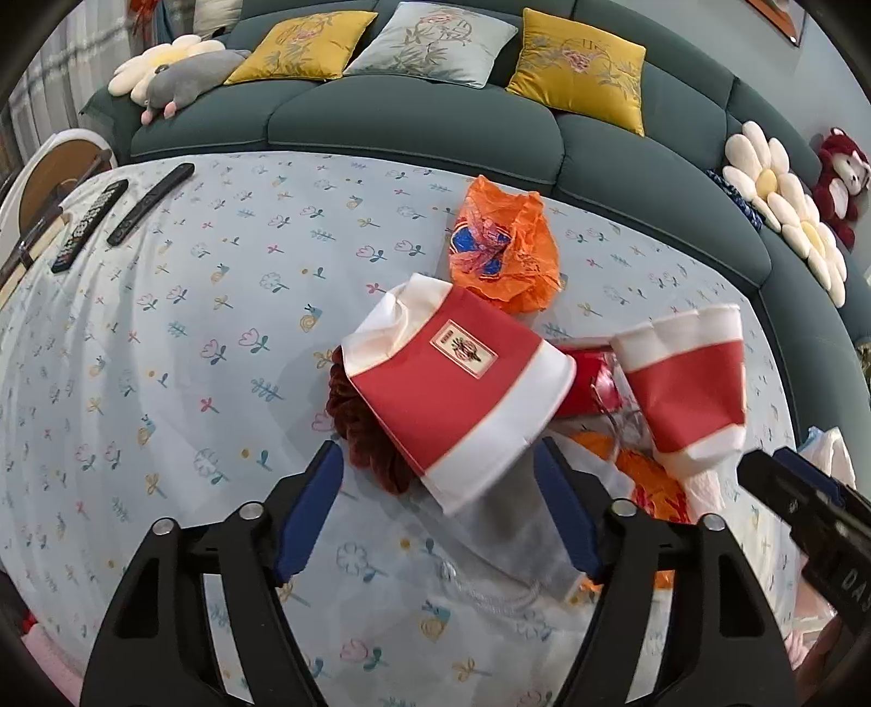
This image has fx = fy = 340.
Query: To place the orange bag at column 503, row 256 at the red scrunchie, which direction across the image would it travel, left or right?
Result: left
Query: Is the orange bag at column 503, row 256 positioned nearer to the camera than the red-and-white paper cup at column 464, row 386, or farther away from it? Answer with closer or farther.
Result: farther
Query: In camera depth, does carrying the orange bag at column 503, row 256 to the red scrunchie take it farther from the lens or closer to the lens?
Result: closer
